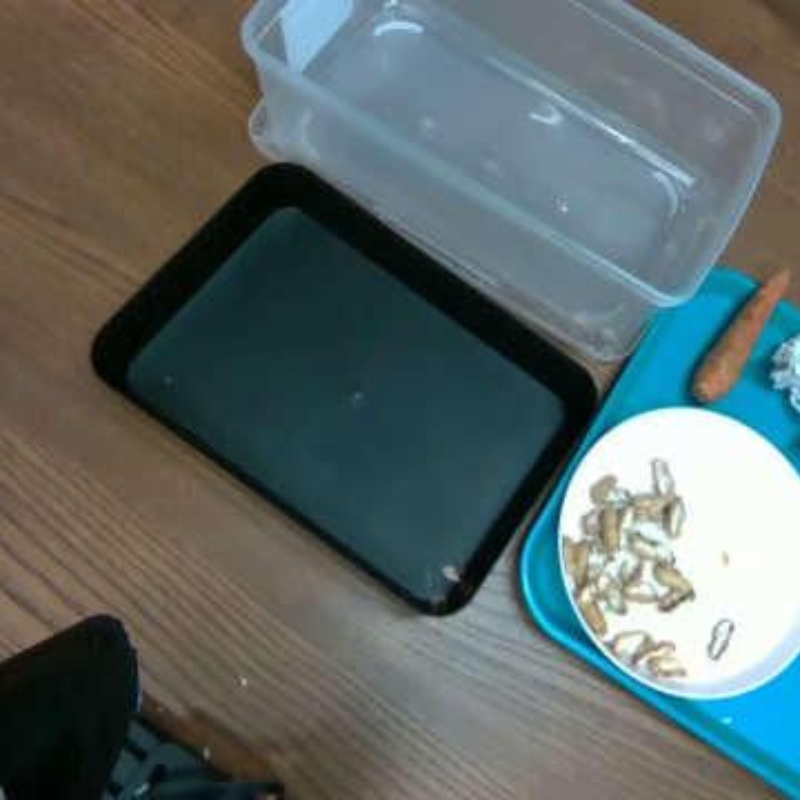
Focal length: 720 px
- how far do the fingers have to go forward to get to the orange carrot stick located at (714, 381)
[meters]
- Around 0.386 meters.
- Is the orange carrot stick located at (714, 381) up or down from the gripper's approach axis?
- Down.
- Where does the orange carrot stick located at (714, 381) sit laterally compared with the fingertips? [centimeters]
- Right: 16.1 centimeters.
